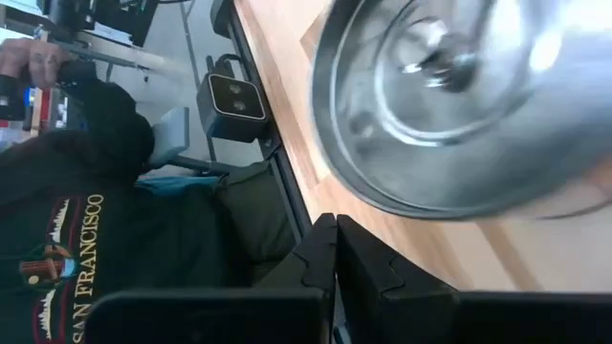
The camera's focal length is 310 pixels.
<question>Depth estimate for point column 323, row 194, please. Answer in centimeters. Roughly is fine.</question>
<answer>Point column 323, row 194 lies at roughly 21 cm from the camera.</answer>
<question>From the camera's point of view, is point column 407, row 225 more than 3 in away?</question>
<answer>Yes.</answer>
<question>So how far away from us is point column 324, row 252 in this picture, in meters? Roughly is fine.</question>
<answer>The depth of point column 324, row 252 is 0.07 m.</answer>
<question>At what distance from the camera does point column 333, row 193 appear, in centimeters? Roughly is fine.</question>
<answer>In this image, the depth of point column 333, row 193 is roughly 20 cm.</answer>
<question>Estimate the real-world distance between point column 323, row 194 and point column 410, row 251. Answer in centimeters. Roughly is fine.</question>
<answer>In the real scene, point column 323, row 194 and point column 410, row 251 are separated by 7 cm, point to point.</answer>
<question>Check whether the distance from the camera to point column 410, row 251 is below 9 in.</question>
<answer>Yes.</answer>
